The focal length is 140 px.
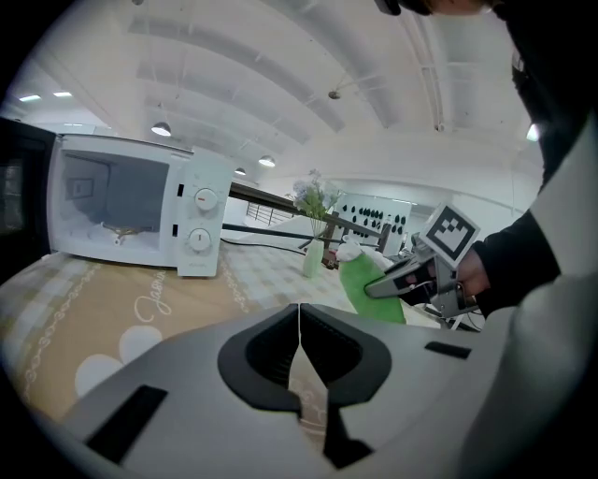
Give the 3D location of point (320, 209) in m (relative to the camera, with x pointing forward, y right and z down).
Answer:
(0.411, 0.065, -0.084)

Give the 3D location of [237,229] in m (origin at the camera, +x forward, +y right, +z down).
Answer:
(0.764, -0.340, -0.045)

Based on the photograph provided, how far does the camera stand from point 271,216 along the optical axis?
5607 mm

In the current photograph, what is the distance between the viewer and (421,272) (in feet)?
0.521

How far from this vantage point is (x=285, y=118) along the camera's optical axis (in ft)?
10.600

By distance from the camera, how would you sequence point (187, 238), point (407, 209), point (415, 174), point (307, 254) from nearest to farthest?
point (187, 238), point (307, 254), point (415, 174), point (407, 209)

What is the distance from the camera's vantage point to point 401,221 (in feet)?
12.717

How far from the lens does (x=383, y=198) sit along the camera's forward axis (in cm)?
428.4

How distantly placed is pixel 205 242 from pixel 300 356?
24.7 cm

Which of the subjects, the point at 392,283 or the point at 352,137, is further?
the point at 352,137

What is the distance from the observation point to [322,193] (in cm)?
38.8

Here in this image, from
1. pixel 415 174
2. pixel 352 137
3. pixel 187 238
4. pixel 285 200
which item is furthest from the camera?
pixel 352 137

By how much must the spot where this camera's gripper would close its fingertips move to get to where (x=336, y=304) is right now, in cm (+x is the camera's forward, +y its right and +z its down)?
(22.2, 9.0, 11.6)

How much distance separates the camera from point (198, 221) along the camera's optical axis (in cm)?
23.0

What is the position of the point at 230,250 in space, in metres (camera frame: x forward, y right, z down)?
(0.495, -0.251, 0.047)

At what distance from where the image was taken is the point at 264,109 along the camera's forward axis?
2.955 m

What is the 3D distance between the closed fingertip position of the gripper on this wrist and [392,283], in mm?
160

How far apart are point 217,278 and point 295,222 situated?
8.646ft

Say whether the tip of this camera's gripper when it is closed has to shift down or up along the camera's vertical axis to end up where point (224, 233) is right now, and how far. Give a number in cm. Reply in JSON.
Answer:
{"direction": "up", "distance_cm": 7.7}

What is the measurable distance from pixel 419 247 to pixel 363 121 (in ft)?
13.234

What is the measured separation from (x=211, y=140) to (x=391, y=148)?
5817 millimetres

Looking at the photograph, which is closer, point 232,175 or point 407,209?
point 232,175

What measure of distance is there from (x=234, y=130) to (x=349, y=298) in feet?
18.104

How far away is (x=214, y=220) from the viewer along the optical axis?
0.248 m

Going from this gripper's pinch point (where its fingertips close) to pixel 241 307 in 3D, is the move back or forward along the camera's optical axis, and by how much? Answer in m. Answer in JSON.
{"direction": "forward", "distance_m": 0.127}

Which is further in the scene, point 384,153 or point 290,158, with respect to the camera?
point 290,158

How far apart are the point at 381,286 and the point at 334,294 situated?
0.206m
